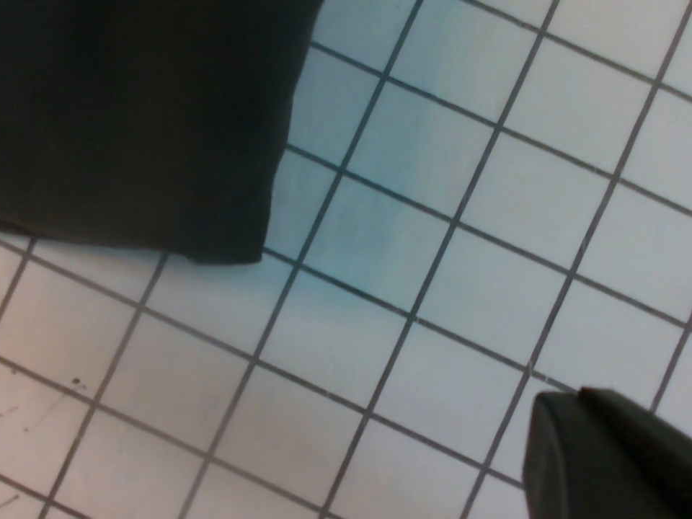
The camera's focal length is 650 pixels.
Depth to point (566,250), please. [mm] 245 mm
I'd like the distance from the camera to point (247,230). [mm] 235 mm
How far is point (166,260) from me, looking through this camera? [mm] 247 mm
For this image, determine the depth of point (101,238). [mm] 238 mm
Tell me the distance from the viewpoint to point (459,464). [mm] 242 mm
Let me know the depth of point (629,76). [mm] 248 mm
